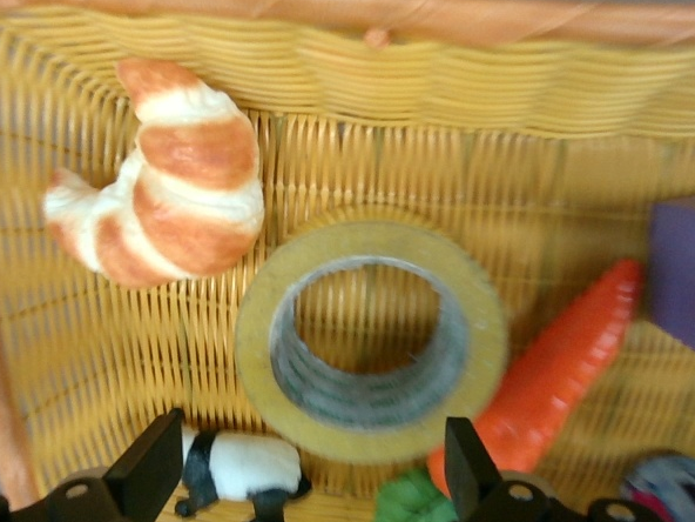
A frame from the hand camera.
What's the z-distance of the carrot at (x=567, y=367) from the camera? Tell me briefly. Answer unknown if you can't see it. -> Roughly 20.6 centimeters from the viewpoint.
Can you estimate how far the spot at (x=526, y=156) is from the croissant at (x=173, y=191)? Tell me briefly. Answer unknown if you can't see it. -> I'd say 15.7 centimeters.
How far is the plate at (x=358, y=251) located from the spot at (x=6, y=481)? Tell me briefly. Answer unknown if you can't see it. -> unknown
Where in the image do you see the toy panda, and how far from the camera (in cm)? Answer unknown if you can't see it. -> (x=245, y=468), 23.3 centimeters
